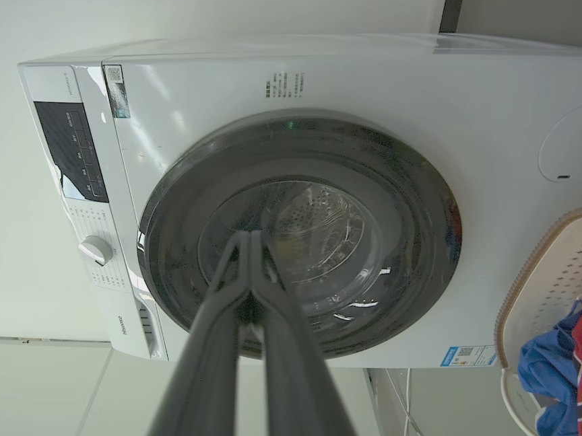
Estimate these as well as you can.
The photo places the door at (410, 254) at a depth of 523 millimeters.
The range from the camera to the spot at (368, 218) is 536 millimeters.
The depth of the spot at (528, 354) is 489 millimeters.
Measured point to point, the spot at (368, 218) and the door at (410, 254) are 81 millimeters apart.
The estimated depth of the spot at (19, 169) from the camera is 1031 millimeters.
